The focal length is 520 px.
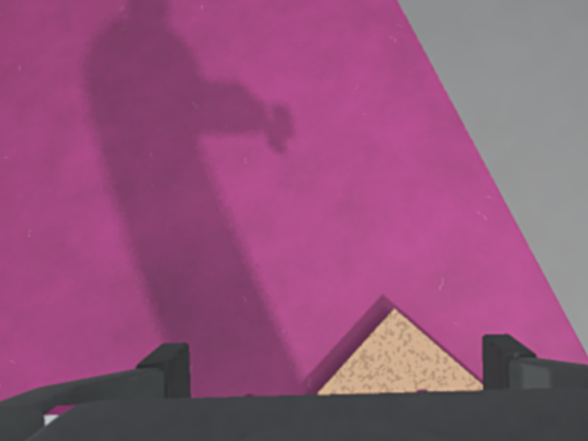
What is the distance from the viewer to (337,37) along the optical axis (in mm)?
561

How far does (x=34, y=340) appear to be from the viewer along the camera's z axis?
0.479 meters

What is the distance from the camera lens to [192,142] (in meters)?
0.537

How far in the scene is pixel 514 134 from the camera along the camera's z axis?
52.36 inches

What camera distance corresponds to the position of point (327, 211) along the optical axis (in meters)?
0.478

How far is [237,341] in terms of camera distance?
444 mm

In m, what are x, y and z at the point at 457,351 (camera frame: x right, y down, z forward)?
(0.130, 0.104, 0.407)

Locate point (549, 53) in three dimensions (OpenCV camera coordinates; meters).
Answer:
(0.720, -0.471, 1.413)

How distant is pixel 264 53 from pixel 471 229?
0.295m

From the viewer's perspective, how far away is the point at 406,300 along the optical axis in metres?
0.431

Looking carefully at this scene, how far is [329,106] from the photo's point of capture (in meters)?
0.526

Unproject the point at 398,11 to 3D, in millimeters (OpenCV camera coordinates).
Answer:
(115, -230, 561)

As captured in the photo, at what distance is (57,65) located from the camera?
0.616 meters
